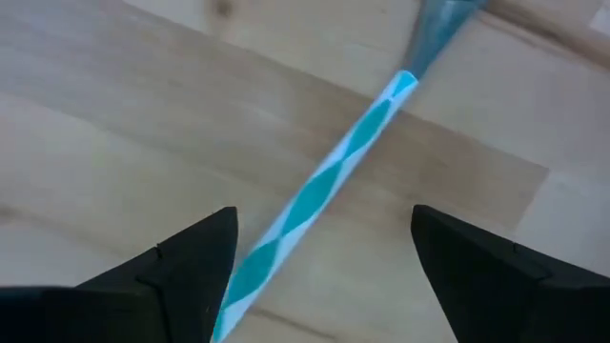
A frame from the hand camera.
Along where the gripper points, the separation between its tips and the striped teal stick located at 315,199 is 1.1 cm.
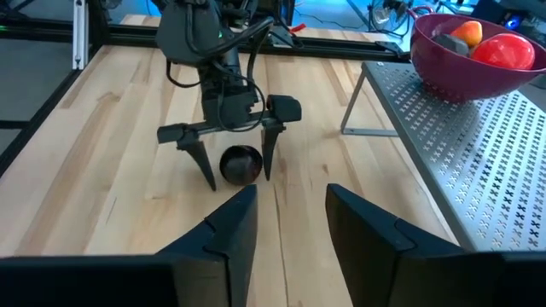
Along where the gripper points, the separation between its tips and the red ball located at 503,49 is 21.3 cm.
